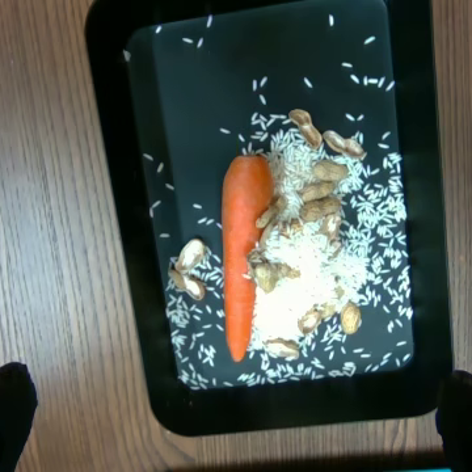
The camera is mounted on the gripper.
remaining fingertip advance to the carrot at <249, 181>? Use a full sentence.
Along where the gripper points, the separation between its tips and the carrot at <249, 181> is 173mm.

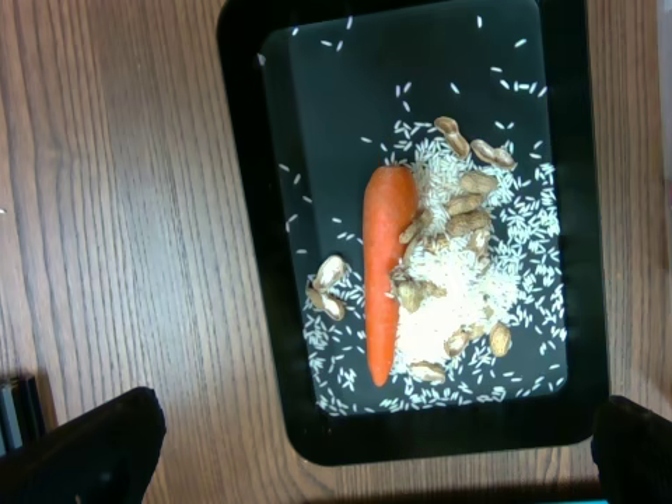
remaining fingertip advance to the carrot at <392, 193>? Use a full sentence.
Along where the gripper points, the separation between its tips and the carrot at <392, 193> is 173mm.

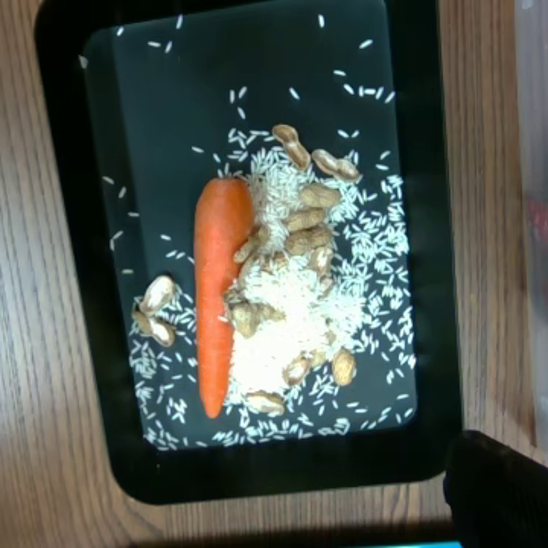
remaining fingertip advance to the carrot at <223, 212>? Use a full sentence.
Along where the gripper points, the separation between its tips and the carrot at <223, 212> is 172mm.

